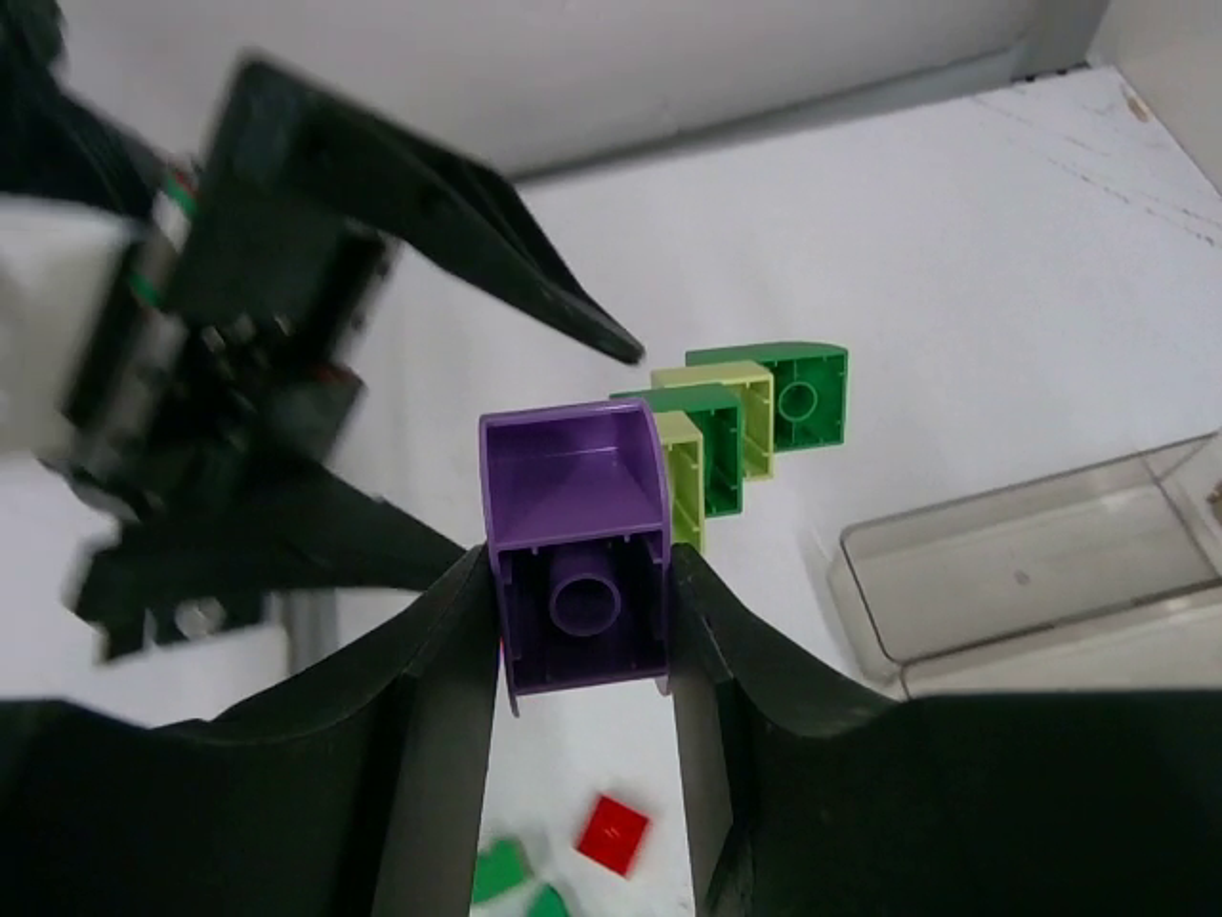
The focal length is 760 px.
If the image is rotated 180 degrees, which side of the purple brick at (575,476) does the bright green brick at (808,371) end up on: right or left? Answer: left
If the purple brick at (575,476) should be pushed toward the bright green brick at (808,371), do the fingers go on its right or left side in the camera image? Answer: left
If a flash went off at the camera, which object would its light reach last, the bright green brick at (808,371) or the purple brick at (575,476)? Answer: the bright green brick
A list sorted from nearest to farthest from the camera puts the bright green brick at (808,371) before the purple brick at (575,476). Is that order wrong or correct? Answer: wrong
